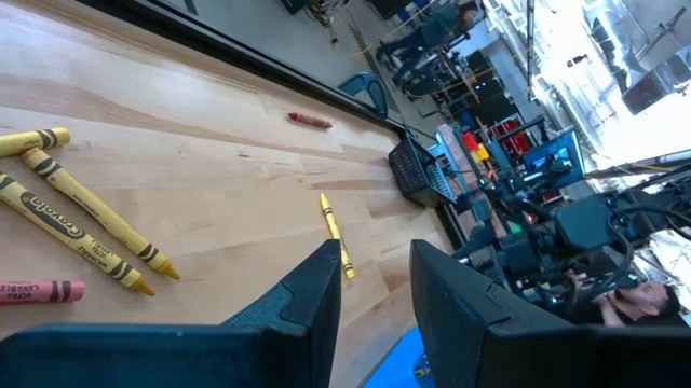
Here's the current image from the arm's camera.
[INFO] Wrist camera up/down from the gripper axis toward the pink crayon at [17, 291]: Down
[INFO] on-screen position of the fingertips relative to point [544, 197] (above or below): Below
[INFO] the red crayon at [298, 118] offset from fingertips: Left by 0.07 m, then up by 0.00 m, then forward by 0.32 m
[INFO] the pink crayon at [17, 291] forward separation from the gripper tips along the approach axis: 0.02 m
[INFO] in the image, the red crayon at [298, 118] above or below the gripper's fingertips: Above
